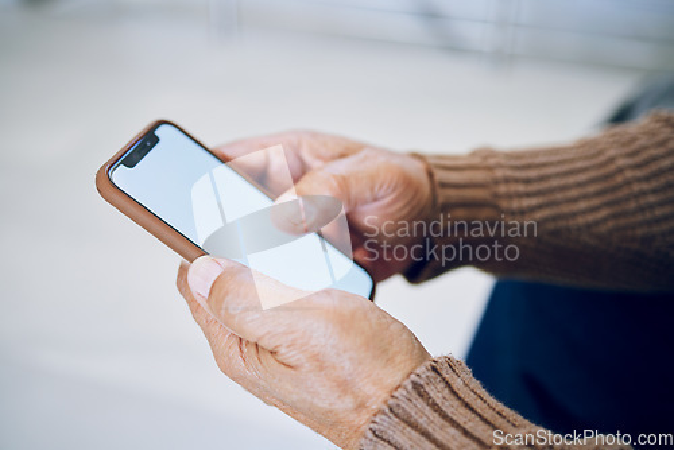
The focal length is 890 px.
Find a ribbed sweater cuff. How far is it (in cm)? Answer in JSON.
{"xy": [458, 201], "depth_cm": 51.8}
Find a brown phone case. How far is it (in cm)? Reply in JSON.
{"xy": [144, 212], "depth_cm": 38.5}
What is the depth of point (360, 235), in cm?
49.8
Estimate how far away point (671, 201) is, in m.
0.519
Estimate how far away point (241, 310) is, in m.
0.365
